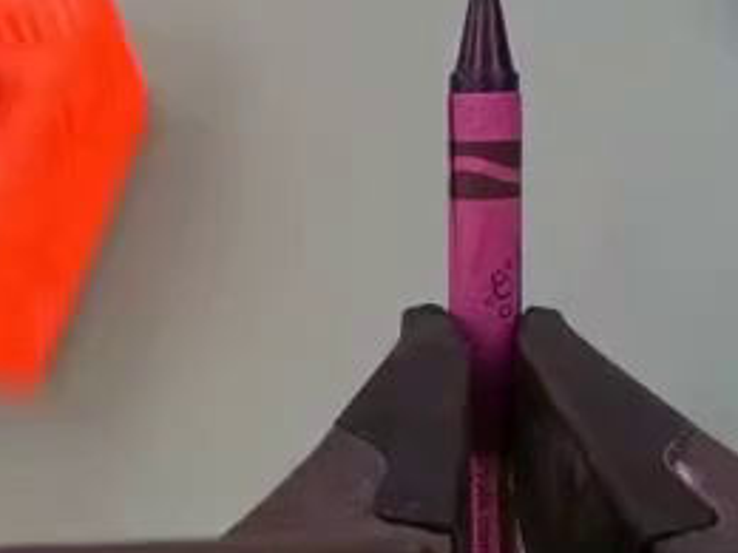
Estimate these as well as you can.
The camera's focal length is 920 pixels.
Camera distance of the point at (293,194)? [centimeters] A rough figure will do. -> around 24cm
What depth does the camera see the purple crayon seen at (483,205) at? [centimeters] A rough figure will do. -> around 9cm
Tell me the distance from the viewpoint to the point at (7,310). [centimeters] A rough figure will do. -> around 21cm
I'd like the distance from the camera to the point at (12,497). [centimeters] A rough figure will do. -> around 23cm
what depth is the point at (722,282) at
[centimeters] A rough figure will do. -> around 20cm
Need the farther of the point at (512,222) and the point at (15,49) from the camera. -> the point at (15,49)
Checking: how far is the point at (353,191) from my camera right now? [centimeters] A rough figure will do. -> around 24cm
